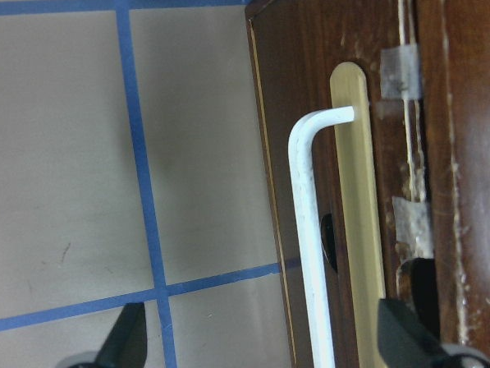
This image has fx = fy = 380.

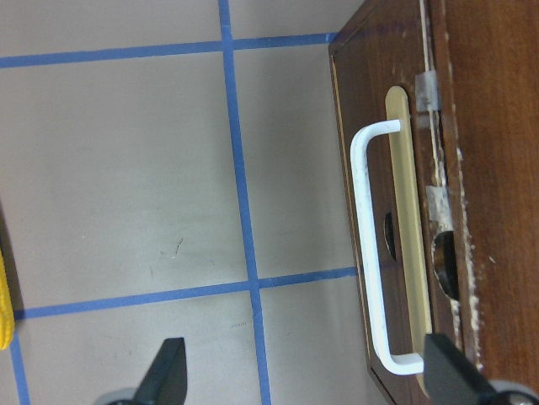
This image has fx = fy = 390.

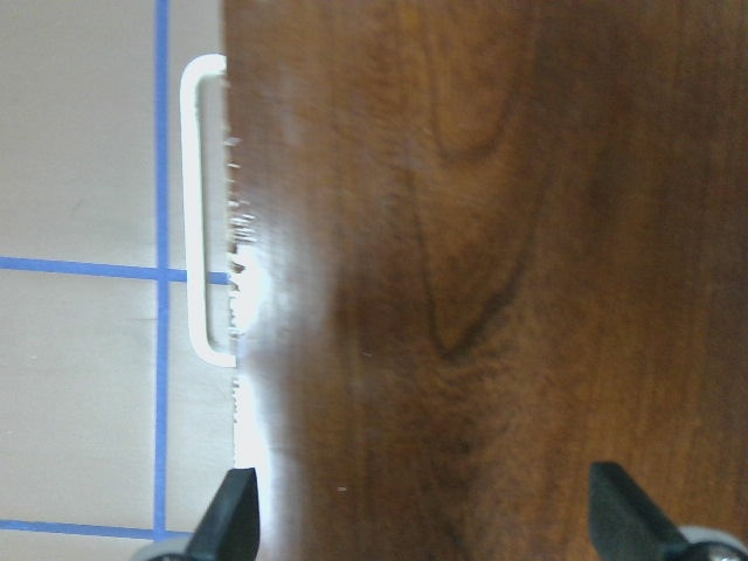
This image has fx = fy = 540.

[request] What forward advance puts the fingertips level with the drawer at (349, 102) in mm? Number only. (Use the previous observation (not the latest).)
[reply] 210
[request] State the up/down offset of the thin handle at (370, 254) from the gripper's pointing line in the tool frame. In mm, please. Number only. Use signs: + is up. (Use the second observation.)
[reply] +13
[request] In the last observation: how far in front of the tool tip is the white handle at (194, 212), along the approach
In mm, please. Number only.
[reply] 303
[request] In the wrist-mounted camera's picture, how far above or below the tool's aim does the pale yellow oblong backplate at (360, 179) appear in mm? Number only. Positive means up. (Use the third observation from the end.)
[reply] +50
